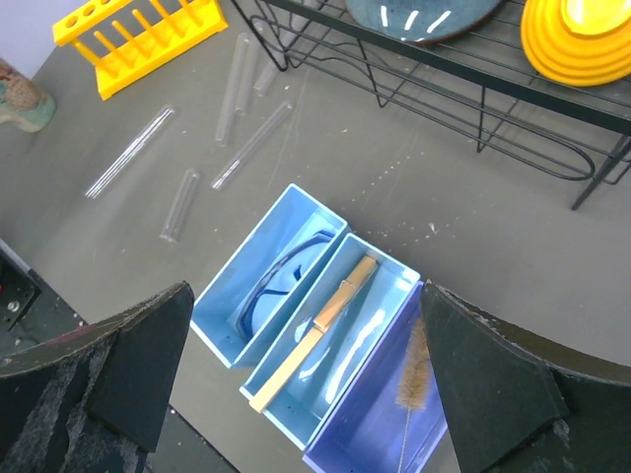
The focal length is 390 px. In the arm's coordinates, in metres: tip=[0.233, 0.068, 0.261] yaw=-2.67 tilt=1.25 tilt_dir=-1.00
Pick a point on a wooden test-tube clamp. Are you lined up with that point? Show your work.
Wooden test-tube clamp: pixel (351, 285)
Spot straight below the gripper: (373, 339)
Error right in the image ≈ -0.024 m
Error up in the image ≈ 0.056 m
Image right, in the arm's axes = (cos(yaw), sin(yaw)) = (cos(-2.67), sin(-2.67)) = (-0.891, -0.454)
Image up, in the arm's axes = (-sin(yaw), cos(yaw)) = (0.454, -0.891)
Move = error right · image right + error up · image up = -0.024 · (-0.891, -0.454) + 0.056 · (0.454, -0.891) = (0.047, -0.039) m
New position = tip + move = (0.233, 0.068) + (0.047, -0.039) = (0.280, 0.029) m
Length of the move = √(0.047² + (-0.039)²) = 0.061 m
Lined up (within 0.02 m)? 0.061 ≥ 0.02, so no
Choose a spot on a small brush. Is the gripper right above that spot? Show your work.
Small brush: pixel (415, 379)
Spot straight below the gripper: (373, 339)
Error right in the image ≈ 0.028 m
Error up in the image ≈ -0.030 m
Image right, in the arm's axes = (cos(yaw), sin(yaw)) = (cos(-2.67), sin(-2.67)) = (-0.891, -0.454)
Image up, in the arm's axes = (-sin(yaw), cos(yaw)) = (0.454, -0.891)
Move = error right · image right + error up · image up = 0.028 · (-0.891, -0.454) + (-0.030) · (0.454, -0.891) = (-0.039, 0.014) m
New position = tip + move = (0.233, 0.068) + (-0.039, 0.014) = (0.194, 0.082) m
Length of the move = √((-0.039)² + 0.014²) = 0.041 m
Lined up (within 0.02 m)? 0.041 ≥ 0.02, so no
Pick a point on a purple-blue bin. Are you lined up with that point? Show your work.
Purple-blue bin: pixel (360, 439)
Spot straight below the gripper: (373, 339)
Error right in the image ≈ -0.028 m
Error up in the image ≈ -0.081 m
Image right, in the arm's axes = (cos(yaw), sin(yaw)) = (cos(-2.67), sin(-2.67)) = (-0.891, -0.454)
Image up, in the arm's axes = (-sin(yaw), cos(yaw)) = (0.454, -0.891)
Move = error right · image right + error up · image up = -0.028 · (-0.891, -0.454) + (-0.081) · (0.454, -0.891) = (-0.012, 0.085) m
New position = tip + move = (0.233, 0.068) + (-0.012, 0.085) = (0.221, 0.153) m
Length of the move = √((-0.012)² + 0.085²) = 0.086 m
Lined up (within 0.02 m)? 0.086 ≥ 0.02, so no
